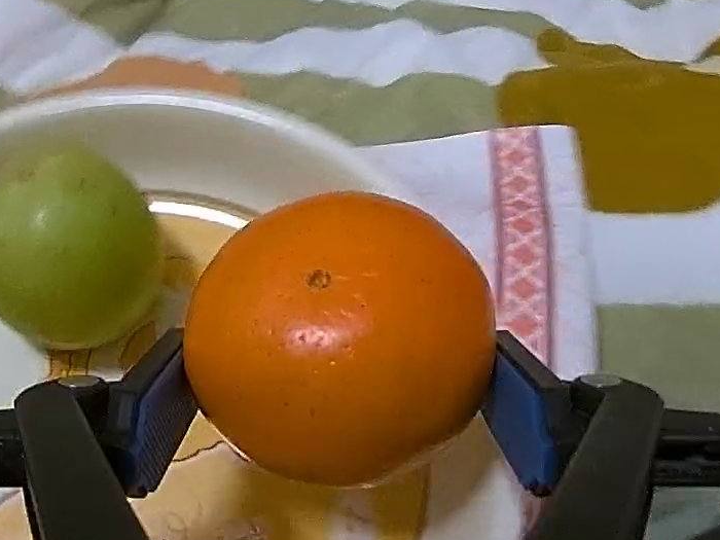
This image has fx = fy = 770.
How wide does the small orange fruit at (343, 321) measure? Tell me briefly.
Around 0.052 metres, I'd say.
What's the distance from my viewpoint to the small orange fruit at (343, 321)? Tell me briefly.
Estimated at 0.115 metres.
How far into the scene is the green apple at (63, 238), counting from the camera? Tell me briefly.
Approximately 0.179 metres.
